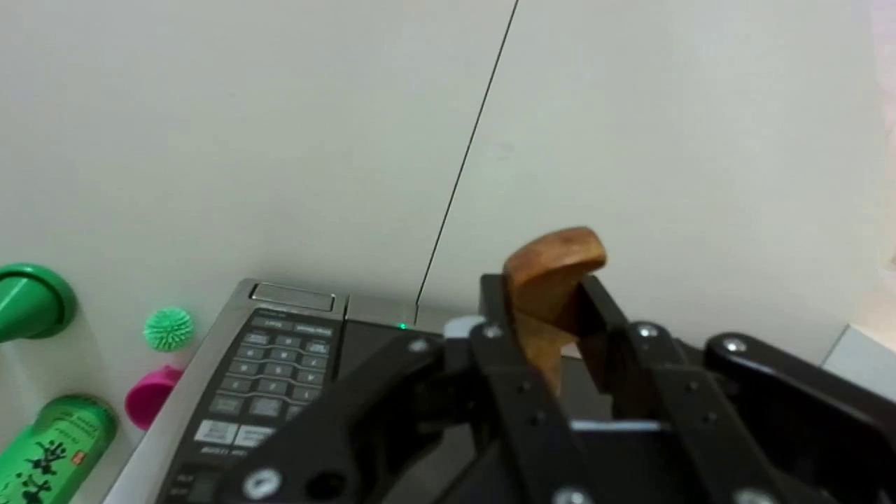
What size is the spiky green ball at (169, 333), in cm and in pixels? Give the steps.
True size ≈ 3.9 cm
Endpoints: (169, 307), (169, 352)
Size in pixels = 352 − 307 = 45 px
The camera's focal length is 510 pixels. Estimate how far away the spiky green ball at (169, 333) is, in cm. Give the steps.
Distance from the camera = focal length × true size ÷ size in pixels = 510 × 3.9 ÷ 45 = 44.2 cm
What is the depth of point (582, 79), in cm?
42.2
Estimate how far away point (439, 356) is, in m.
0.122
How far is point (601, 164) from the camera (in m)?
0.451
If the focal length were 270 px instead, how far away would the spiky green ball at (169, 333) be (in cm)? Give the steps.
Distance from the camera = focal length × true size ÷ size in pixels = 270 × 3.9 ÷ 45 = 23.4 cm
